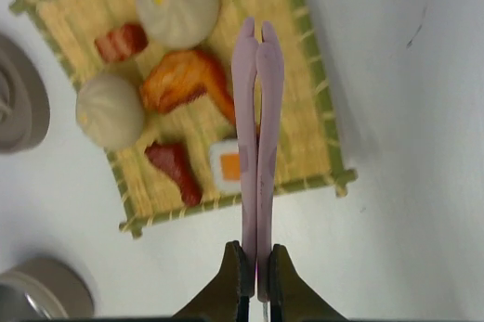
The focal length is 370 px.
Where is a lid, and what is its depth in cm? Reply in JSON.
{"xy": [6, 105], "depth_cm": 33.9}
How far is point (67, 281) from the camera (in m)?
0.417
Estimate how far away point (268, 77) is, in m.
0.122
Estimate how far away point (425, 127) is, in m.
0.249
